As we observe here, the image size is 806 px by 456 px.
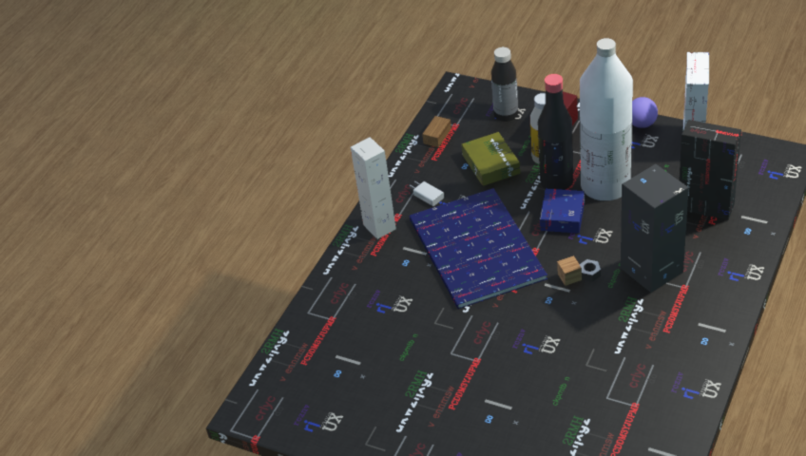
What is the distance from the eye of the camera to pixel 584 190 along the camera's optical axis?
243.5cm

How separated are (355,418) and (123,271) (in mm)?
1552

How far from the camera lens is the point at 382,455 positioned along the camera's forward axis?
2.070m

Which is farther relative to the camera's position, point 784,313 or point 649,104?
point 784,313

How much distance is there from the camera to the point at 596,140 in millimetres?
2325

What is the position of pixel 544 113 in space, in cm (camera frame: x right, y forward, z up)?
(24.3, 234.9, 19.7)

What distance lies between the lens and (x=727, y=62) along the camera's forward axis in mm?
3885

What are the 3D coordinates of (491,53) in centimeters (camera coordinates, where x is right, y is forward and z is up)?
(26.2, 402.4, 51.4)

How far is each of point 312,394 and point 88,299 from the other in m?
1.451

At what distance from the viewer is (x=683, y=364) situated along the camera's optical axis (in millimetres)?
2137

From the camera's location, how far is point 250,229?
3.588 metres

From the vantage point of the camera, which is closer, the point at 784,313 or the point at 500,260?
the point at 500,260

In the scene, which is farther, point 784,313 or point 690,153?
point 784,313

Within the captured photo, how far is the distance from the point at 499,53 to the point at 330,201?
120.8cm

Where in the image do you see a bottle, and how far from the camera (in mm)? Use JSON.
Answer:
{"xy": [504, 86], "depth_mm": 2541}

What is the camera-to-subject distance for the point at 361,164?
2.299 meters

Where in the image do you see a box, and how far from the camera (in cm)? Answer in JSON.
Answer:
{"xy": [562, 211], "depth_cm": 236.8}

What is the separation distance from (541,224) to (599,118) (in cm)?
21.5

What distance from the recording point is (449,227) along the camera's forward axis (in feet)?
7.850
